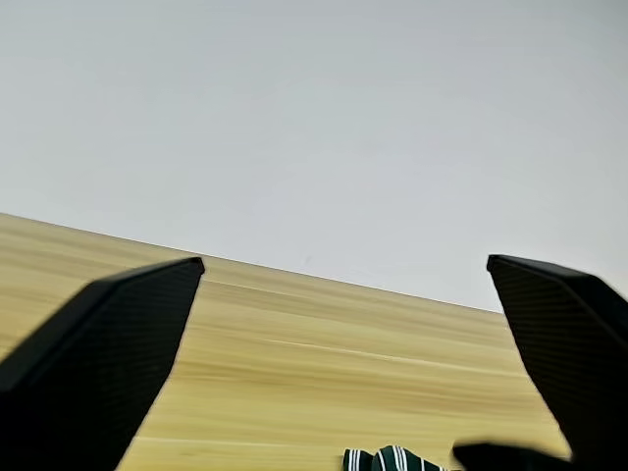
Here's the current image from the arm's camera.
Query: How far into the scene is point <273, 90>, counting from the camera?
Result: Its depth is about 60.9 centimeters.
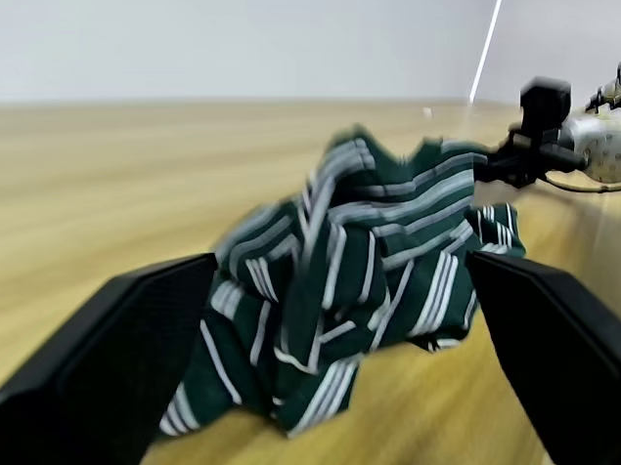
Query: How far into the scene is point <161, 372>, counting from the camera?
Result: Its depth is about 6.9 centimeters.
